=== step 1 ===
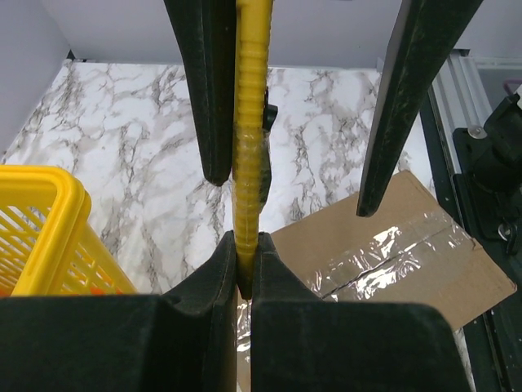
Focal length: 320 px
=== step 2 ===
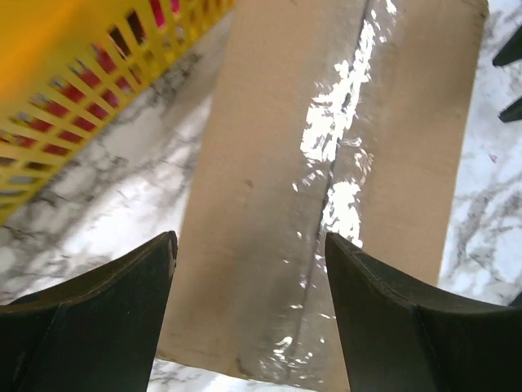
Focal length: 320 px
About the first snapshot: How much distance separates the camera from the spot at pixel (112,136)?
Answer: The distance between the lens and the spot at pixel (112,136) is 551mm.
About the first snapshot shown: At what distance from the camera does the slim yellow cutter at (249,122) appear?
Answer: In camera coordinates, the slim yellow cutter at (249,122) has a depth of 96mm.
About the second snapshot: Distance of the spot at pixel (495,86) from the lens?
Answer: The scene depth at the spot at pixel (495,86) is 320mm.
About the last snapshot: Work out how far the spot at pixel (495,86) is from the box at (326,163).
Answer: The box at (326,163) lies at a distance from the spot at pixel (495,86) of about 253mm.
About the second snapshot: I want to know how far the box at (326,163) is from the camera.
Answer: The box at (326,163) has a depth from the camera of 192mm.
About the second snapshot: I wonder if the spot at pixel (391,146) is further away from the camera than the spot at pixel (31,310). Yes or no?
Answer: yes
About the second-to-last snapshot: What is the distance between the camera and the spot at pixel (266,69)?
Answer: The depth of the spot at pixel (266,69) is 92mm.
